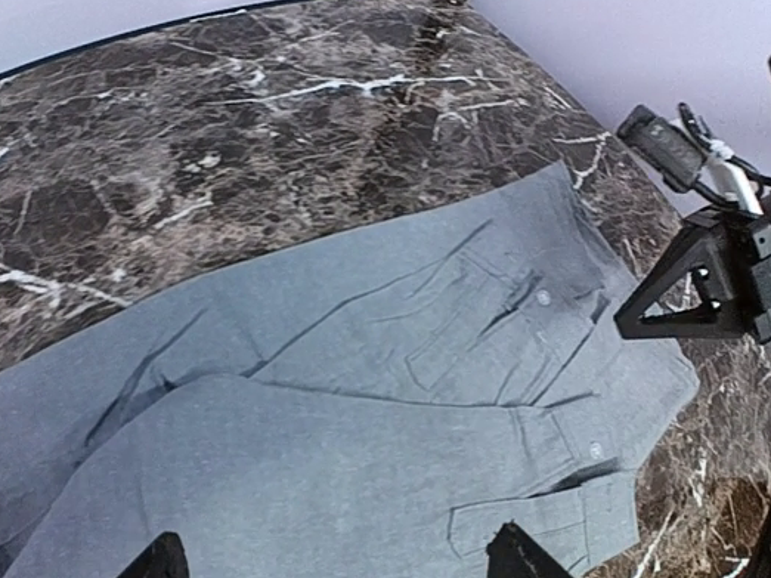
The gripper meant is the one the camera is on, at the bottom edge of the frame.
**how much further forward from the fingertips to the grey cloth seen at 333,410
Use centimetres. Just the number.**
16

